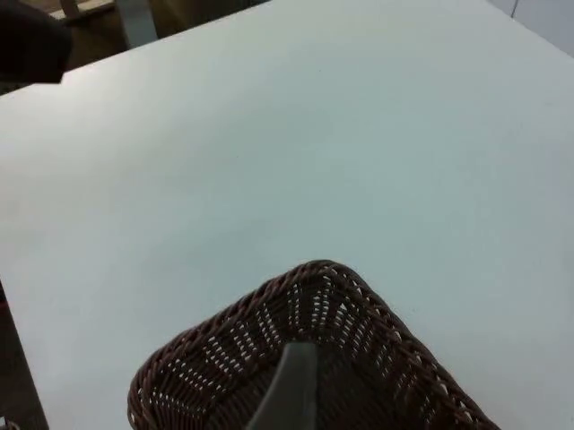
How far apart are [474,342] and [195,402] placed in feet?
0.76

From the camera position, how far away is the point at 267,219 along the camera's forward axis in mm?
539

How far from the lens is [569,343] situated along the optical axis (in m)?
0.45

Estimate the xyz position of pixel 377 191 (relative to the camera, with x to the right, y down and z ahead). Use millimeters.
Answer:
(93, -40, 558)

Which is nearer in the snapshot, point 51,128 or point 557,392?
point 557,392

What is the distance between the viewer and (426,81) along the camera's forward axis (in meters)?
0.66

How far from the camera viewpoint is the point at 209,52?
0.70m

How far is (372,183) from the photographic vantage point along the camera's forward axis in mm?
564

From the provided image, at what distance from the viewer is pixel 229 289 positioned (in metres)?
0.49

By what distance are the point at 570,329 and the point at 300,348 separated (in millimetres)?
426

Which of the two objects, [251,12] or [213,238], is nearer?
[213,238]

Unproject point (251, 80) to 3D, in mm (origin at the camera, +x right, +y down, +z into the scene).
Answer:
(-42, -184, 669)

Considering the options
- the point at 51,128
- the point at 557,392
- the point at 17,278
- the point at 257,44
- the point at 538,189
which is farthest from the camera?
the point at 257,44

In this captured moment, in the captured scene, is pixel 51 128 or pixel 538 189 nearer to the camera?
pixel 538 189

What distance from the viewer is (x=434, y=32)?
71.9 centimetres

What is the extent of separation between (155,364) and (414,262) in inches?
9.86

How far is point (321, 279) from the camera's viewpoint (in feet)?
1.41

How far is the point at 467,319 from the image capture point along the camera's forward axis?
1.539ft

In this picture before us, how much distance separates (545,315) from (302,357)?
427mm

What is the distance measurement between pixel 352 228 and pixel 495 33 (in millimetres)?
377

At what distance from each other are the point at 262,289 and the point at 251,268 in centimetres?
8.8

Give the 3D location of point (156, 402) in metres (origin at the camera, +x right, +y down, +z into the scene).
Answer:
(-0.089, 0.120, 0.381)

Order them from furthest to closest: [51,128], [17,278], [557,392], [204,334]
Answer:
[51,128] > [17,278] > [557,392] > [204,334]
